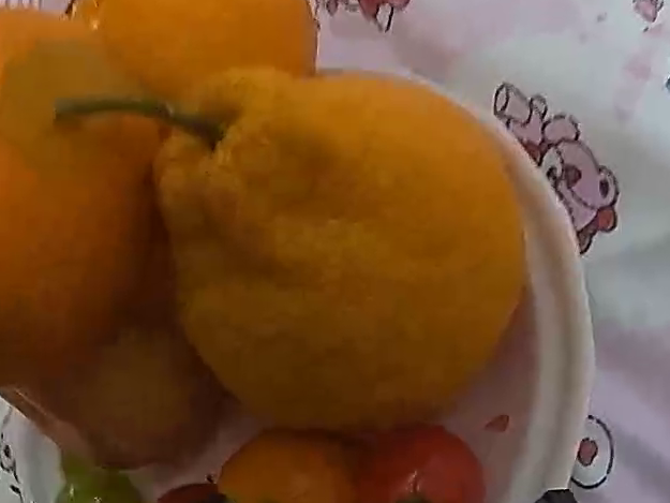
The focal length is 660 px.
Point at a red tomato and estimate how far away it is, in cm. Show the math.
Pixel: (419, 475)
Edges: (360, 496), (483, 475)
Span in the image = sqrt((483 - 360)^2 + (496 - 475)^2) = 125 px
Actual span: about 2.9 cm
Depth = focal length * actual span / span in the image = 660 * 2.9 / 125 = 15.3 cm
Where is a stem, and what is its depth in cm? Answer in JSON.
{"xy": [210, 131], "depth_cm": 11.1}
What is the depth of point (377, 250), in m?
0.122
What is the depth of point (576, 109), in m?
0.176
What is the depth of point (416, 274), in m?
0.127
